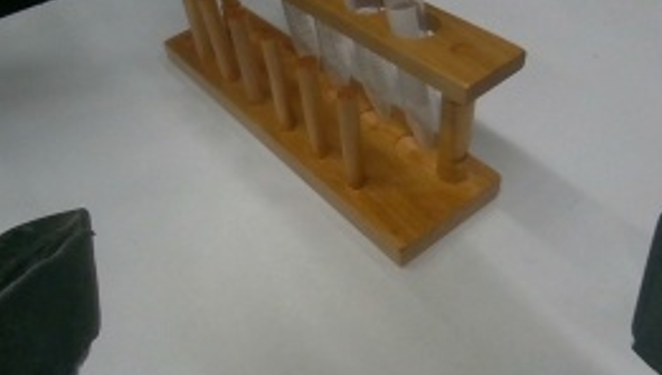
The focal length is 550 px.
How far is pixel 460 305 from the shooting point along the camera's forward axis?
0.24m

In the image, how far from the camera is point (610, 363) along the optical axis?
220 mm

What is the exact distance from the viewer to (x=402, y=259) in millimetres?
254

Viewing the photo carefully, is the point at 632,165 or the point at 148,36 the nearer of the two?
the point at 632,165

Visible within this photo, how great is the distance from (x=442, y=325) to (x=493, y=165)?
0.10 m

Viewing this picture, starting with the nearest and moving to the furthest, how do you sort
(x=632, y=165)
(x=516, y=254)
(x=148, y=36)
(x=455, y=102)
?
1. (x=455, y=102)
2. (x=516, y=254)
3. (x=632, y=165)
4. (x=148, y=36)

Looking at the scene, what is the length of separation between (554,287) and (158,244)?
191 millimetres

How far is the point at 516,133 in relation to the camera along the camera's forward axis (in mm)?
314

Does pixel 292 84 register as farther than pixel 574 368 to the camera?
Yes

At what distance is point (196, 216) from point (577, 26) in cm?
28.2

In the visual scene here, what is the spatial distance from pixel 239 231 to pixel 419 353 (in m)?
0.11

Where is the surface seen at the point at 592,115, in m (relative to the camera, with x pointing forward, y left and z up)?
(0.319, -0.148, 0.041)

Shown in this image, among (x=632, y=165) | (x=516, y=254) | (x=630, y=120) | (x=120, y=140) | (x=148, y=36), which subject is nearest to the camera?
(x=516, y=254)

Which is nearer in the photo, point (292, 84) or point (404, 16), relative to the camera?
point (404, 16)

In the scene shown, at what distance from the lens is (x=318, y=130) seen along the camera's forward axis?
0.28 m

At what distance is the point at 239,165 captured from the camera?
0.32 meters

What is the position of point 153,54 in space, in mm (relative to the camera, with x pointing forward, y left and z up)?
(404, 132, 98)

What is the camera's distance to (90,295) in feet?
0.26

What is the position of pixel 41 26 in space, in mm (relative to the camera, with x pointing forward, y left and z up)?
(447, 240, 133)

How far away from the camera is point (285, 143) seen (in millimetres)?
304

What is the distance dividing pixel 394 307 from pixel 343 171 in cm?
7.6

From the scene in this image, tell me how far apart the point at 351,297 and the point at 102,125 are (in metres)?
0.21

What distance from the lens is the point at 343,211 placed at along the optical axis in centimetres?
27.9
